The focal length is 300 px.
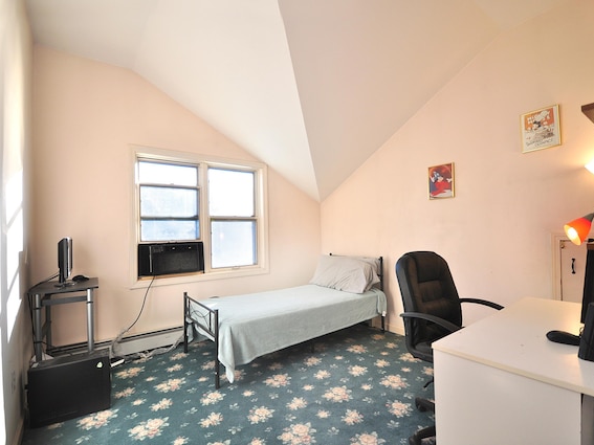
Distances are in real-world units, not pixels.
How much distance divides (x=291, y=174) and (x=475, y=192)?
2.24 metres

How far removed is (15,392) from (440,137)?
13.2ft

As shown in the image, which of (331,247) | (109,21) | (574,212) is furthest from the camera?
(331,247)

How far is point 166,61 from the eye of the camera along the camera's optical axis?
3.04 meters

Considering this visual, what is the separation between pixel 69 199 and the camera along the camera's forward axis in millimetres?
2957

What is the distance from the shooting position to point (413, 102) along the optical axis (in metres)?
3.18

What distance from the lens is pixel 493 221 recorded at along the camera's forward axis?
2.71 metres

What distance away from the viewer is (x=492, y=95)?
2713 mm

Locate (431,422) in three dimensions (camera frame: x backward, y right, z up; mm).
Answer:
(-1879, 871, -1295)

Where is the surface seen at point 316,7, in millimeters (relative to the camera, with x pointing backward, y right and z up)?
(-2111, 146, 1539)

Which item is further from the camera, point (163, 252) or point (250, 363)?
point (163, 252)

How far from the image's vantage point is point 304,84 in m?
2.59

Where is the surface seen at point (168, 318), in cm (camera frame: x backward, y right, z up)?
(-340, -145, -109)

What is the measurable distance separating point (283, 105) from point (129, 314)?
2.69m

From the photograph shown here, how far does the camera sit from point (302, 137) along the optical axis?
3.17 metres

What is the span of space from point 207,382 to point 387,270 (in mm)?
2338

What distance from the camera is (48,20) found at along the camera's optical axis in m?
2.61

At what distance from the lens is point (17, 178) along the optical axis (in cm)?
219

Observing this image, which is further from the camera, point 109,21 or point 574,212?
point 109,21

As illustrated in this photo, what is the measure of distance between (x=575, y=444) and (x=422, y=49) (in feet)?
9.46

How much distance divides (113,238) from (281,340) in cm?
203

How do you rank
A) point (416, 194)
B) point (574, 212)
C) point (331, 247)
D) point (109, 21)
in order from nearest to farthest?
point (574, 212) → point (109, 21) → point (416, 194) → point (331, 247)
